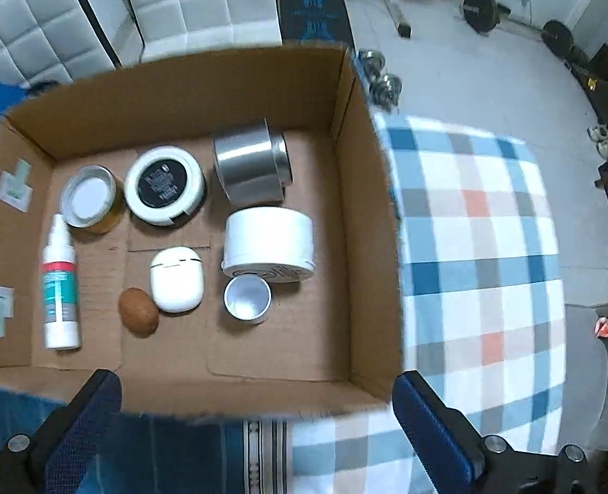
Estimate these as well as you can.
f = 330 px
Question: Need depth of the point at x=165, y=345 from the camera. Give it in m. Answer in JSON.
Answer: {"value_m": 0.255}

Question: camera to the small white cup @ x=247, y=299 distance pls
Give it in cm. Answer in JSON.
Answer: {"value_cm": 22.9}

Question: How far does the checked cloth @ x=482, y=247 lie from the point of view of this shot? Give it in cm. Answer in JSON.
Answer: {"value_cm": 29.9}

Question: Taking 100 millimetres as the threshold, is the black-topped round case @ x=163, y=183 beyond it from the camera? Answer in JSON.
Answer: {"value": true}

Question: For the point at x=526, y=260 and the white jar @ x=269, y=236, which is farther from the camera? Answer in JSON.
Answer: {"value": "point at x=526, y=260"}

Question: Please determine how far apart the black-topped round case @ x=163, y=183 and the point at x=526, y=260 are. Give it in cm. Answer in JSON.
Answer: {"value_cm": 37.5}

